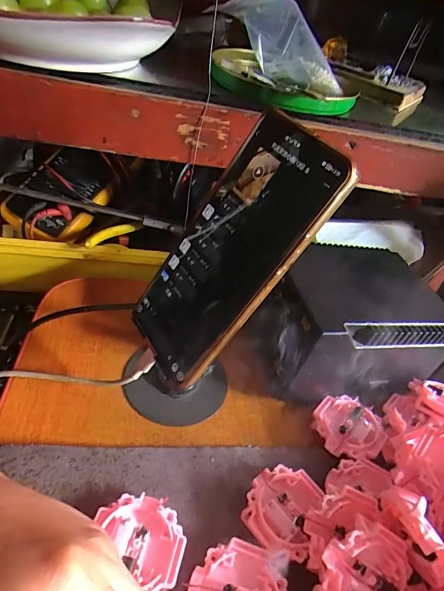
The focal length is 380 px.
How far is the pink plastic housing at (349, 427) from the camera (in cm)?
29.3
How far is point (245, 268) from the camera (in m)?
0.228
